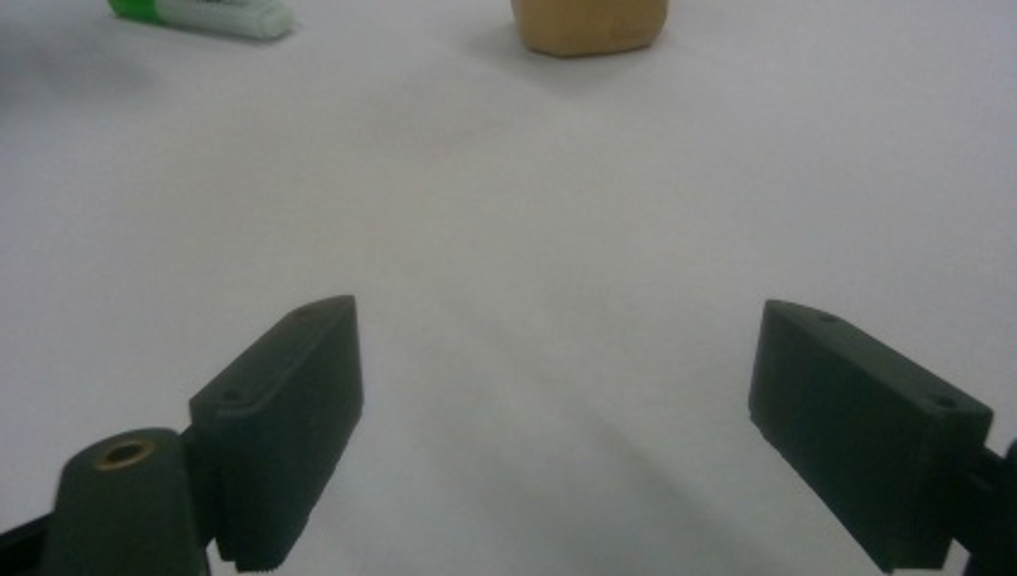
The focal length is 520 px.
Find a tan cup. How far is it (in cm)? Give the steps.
Position in the image: (567, 27)
Opposite edges: (519, 28), (660, 28)
Span in pixels = 660 - 519 = 141 px
Actual span ≈ 7.1 cm
Distance = focal length * actual span / span in pixels = 520 * 7.1 / 141 = 26.2 cm
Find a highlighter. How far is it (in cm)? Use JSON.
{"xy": [248, 25], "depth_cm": 28.4}
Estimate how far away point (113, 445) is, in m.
0.062
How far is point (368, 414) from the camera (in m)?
0.142
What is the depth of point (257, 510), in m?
0.066
